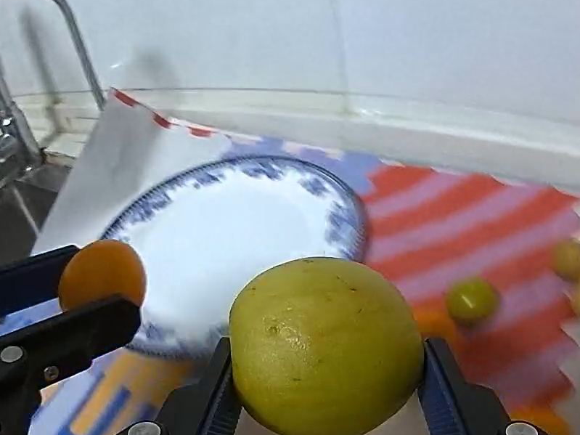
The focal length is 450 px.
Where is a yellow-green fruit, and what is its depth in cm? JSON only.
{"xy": [327, 342], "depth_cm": 9.6}
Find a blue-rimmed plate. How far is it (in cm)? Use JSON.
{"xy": [218, 224], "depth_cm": 35.7}
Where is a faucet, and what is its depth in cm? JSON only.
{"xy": [12, 142], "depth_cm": 52.3}
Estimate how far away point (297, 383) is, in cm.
9.5
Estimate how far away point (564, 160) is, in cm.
31.0
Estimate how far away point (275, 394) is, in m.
0.096
